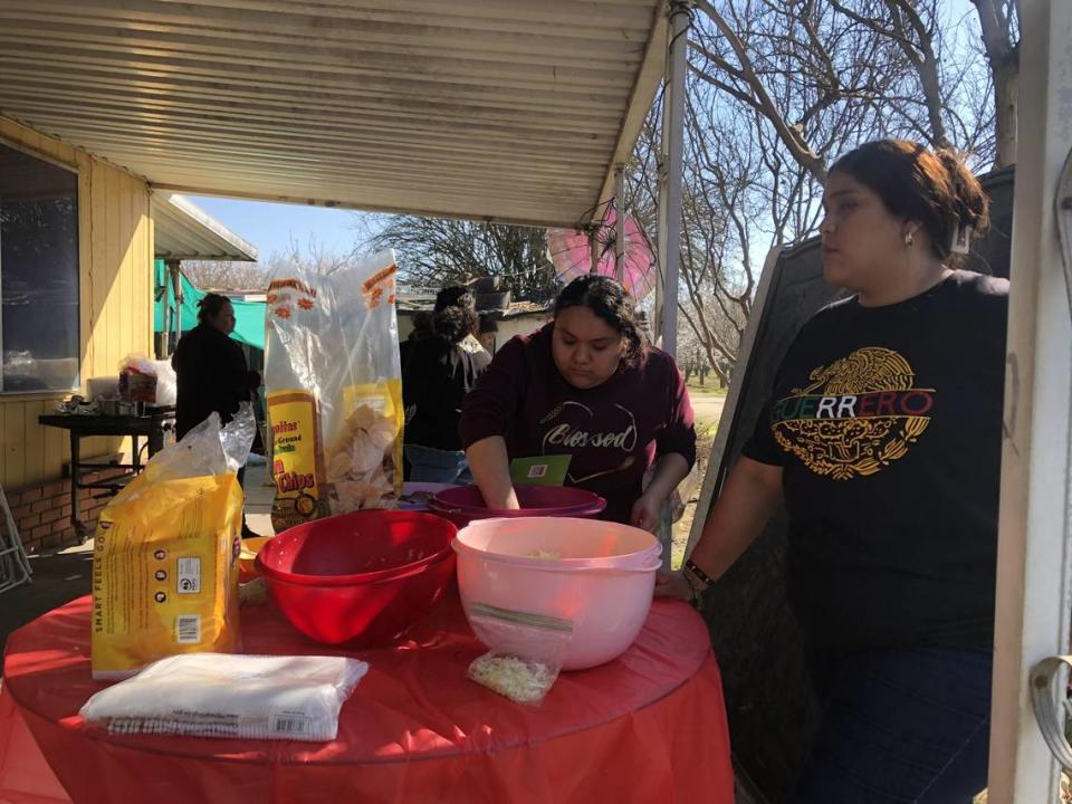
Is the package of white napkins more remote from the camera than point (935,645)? Nope.
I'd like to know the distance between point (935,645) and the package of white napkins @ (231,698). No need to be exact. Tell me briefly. Estimated: 4 feet.
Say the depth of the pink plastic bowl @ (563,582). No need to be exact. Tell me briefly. Looks like 4 feet.
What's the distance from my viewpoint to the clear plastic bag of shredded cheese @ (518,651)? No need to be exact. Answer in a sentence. The depth is 4 feet.
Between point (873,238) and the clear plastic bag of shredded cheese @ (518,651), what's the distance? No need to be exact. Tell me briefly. Close to 3 feet.
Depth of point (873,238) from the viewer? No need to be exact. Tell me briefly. 5 feet from the camera.
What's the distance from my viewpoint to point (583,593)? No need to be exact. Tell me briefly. Roughly 4 feet from the viewpoint.
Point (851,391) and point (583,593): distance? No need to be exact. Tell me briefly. roughly 2 feet
